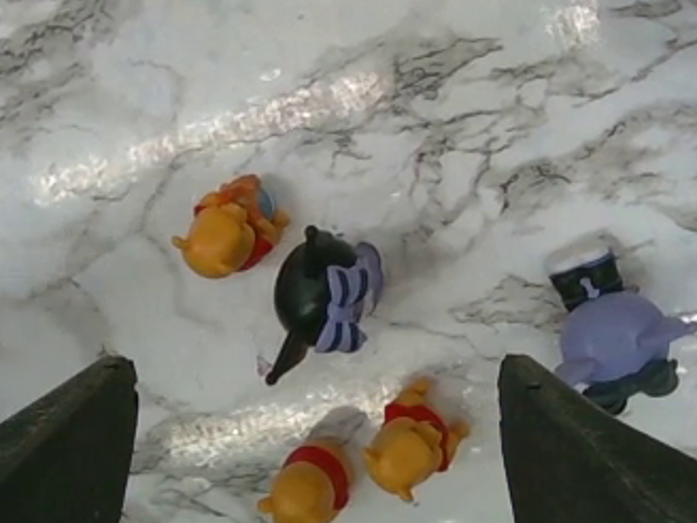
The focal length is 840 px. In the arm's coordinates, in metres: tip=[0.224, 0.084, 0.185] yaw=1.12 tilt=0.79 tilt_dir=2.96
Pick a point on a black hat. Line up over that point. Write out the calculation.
Black hat: pixel (309, 292)
Where the gripper would land: (450, 265)
Gap right in the picture ≈ -0.038 m
Gap up in the picture ≈ -0.004 m
Picture right, in the arm's axes = (cos(yaw), sin(yaw)) = (cos(1.12), sin(1.12)) = (0.436, 0.900)
Picture up, in the arm's axes = (-sin(yaw), cos(yaw)) = (-0.900, 0.436)
Move = gap right × picture right + gap up × picture up = -0.038 × (0.436, 0.900) + (-0.004) × (-0.900, 0.436) = (-0.013, -0.036) m
New position = tip + move = (0.224, 0.084) + (-0.013, -0.036) = (0.211, 0.048) m
Length of the move = √((-0.013)² + (-0.036)²) = 0.038 m
Already lined up (within 0.02 m)? 0.038 ≥ 0.02, so no
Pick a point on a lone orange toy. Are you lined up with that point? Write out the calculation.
Lone orange toy: pixel (222, 230)
Where the gripper would land: (450, 265)
Gap right in the picture ≈ -0.073 m
Gap up in the picture ≈ 0.015 m
Picture right, in the arm's axes = (cos(yaw), sin(yaw)) = (cos(1.12), sin(1.12)) = (0.436, 0.900)
Picture up, in the arm's axes = (-sin(yaw), cos(yaw)) = (-0.900, 0.436)
Move = gap right × picture right + gap up × picture up = -0.073 × (0.436, 0.900) + 0.015 × (-0.900, 0.436) = (-0.045, -0.059) m
New position = tip + move = (0.224, 0.084) + (-0.045, -0.059) = (0.179, 0.025) m
Length of the move = √((-0.045)² + (-0.059)²) = 0.074 m
Lined up (within 0.02 m)? 0.074 ≥ 0.02, so no
